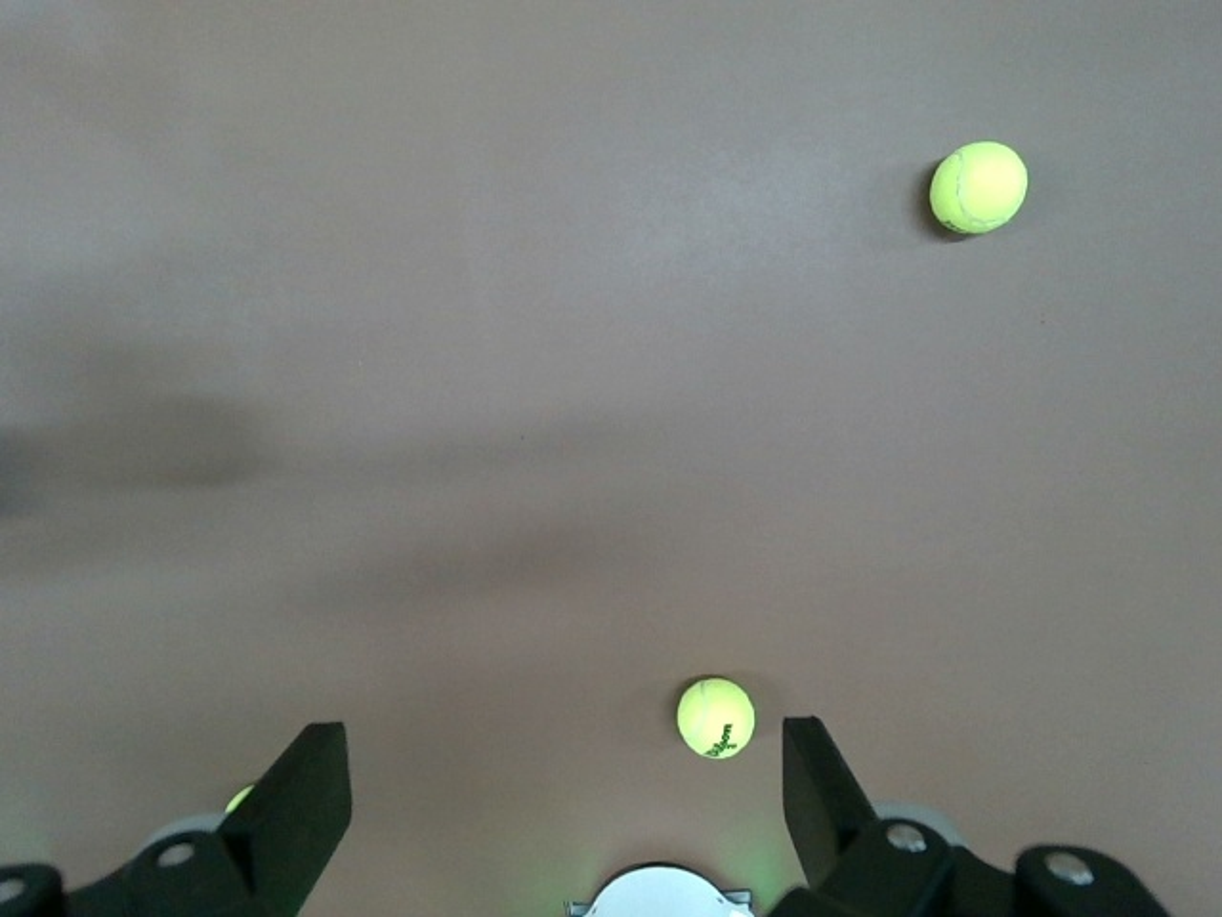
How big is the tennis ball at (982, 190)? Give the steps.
Actual size ≈ 6.4 cm
Edge pixels: (948, 157), (1009, 217)
Size in pixels = √((1009 − 948)² + (217 − 157)²) = 86 px
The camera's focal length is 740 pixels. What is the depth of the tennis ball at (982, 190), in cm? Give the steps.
Distance = focal length × actual size / size in pixels = 740 × 6.4 / 86 = 55.1 cm
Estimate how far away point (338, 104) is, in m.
0.587
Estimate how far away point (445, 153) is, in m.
0.592
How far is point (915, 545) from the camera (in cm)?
65.0
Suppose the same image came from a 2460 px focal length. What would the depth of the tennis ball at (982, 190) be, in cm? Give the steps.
Distance = focal length × actual size / size in pixels = 2460 × 6.4 / 86 = 183.1 cm
